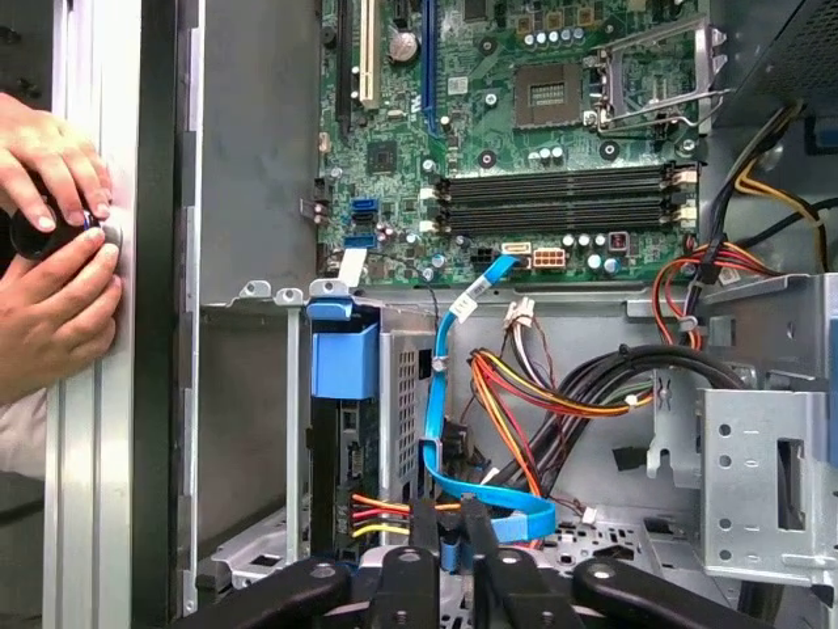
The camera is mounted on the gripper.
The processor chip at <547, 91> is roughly 4.1 centimeters across.
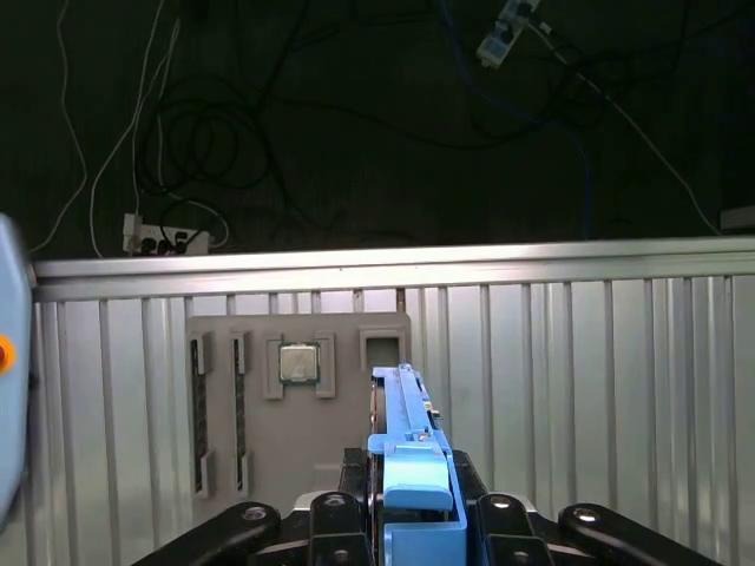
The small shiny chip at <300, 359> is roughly 3.5 centimeters across.
